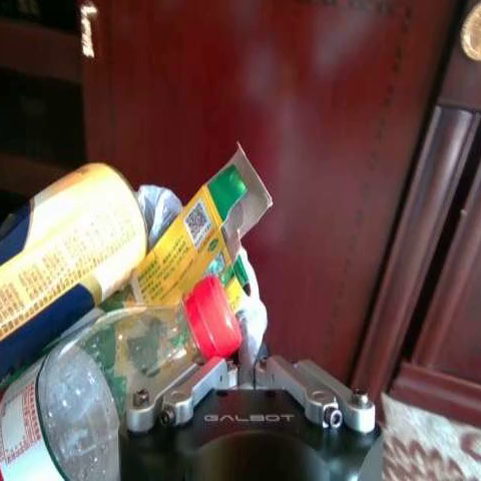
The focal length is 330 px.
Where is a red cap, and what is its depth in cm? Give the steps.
Location: (214, 326)
Edges: (190, 328), (231, 310)
Size in pixels = √((231 − 190)² + (328 − 310)²) = 45 px
Physical size ≈ 2.2 cm
Distance from the camera = focal length × physical size ÷ size in pixels = 330 × 2.2 ÷ 45 = 16.1 cm
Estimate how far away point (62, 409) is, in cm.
15.1
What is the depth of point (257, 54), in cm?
41.2
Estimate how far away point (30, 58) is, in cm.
48.7
